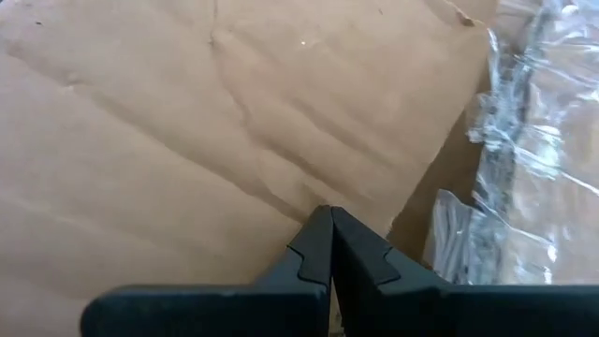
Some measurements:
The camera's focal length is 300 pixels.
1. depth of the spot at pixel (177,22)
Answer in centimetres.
10.4 centimetres
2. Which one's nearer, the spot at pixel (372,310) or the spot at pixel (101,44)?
the spot at pixel (372,310)
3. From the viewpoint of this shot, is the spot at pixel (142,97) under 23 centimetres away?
yes
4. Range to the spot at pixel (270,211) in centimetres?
11.2 centimetres
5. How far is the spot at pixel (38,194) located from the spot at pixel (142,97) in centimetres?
4.2 centimetres
